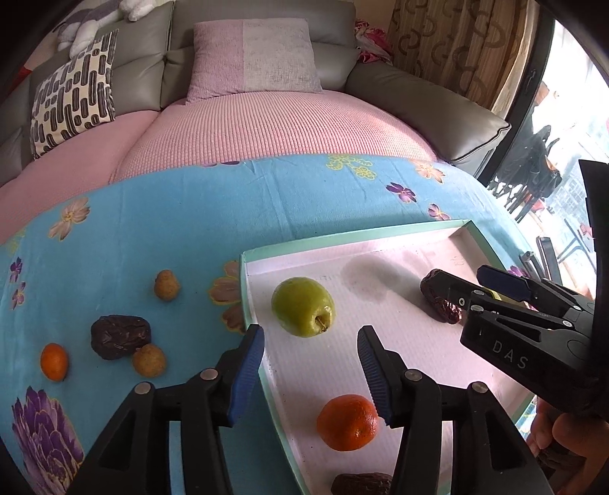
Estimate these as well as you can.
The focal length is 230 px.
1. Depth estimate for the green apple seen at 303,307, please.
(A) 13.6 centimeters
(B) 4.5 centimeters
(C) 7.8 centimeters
A
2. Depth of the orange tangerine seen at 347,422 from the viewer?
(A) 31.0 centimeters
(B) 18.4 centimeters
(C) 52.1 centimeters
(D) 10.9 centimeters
D
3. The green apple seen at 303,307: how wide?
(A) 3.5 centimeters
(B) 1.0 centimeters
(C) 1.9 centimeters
A
